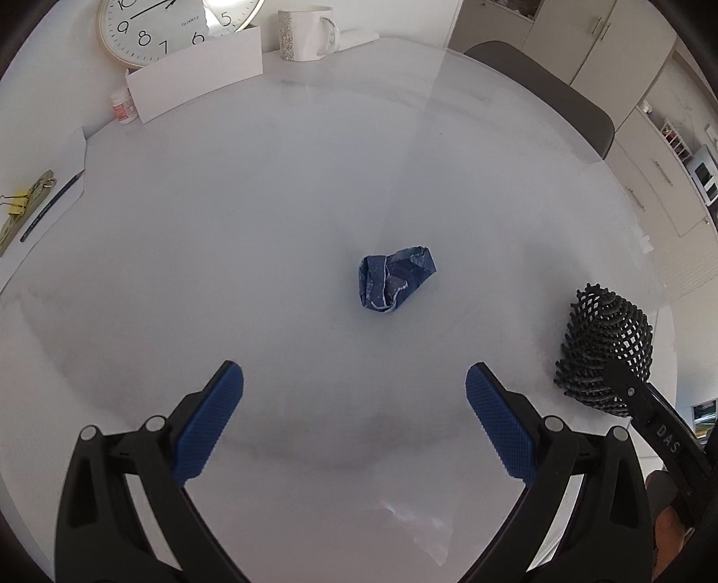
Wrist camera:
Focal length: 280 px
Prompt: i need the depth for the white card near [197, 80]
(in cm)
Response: 24.2

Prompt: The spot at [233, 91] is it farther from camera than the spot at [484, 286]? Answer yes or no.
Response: yes

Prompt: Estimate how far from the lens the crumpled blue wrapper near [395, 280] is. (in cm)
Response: 16.0

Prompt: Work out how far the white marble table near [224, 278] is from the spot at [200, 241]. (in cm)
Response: 4.1

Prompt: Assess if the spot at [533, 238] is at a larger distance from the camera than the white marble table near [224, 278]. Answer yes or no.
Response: yes

